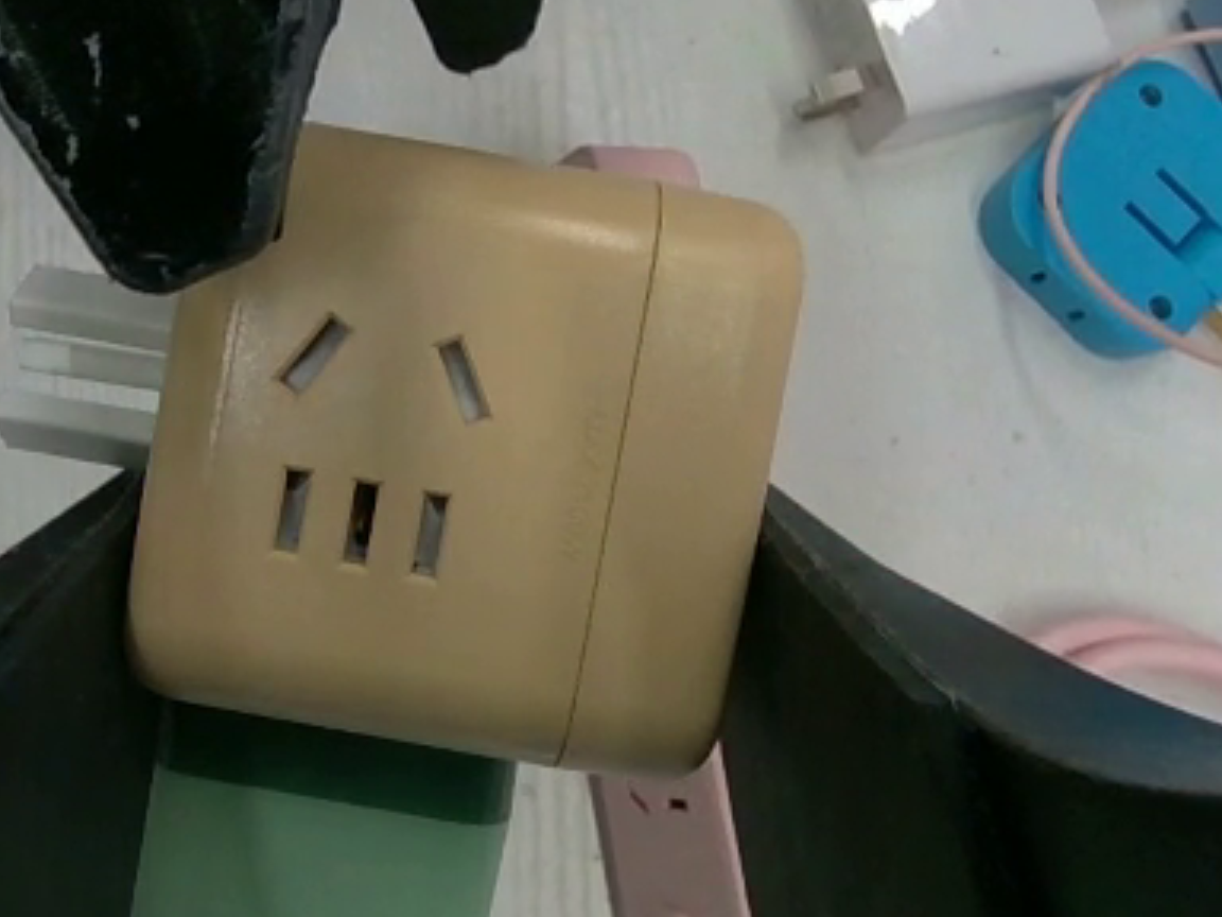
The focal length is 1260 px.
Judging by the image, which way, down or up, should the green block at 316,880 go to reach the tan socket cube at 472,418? up
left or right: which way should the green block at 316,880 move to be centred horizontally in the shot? right
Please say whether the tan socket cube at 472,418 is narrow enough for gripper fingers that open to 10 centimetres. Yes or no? Yes
